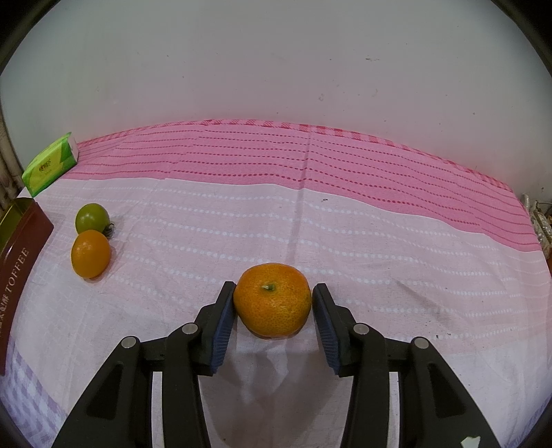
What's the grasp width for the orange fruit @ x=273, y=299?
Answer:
0.039 meters
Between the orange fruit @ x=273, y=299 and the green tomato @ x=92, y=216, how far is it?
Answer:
0.161 meters
